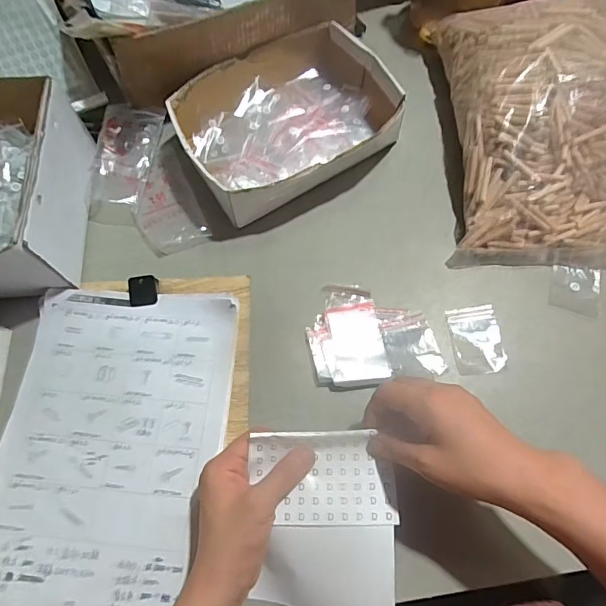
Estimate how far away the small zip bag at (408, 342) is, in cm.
46.8
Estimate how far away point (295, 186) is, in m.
0.516
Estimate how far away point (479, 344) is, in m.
0.465
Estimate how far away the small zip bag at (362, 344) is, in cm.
46.6
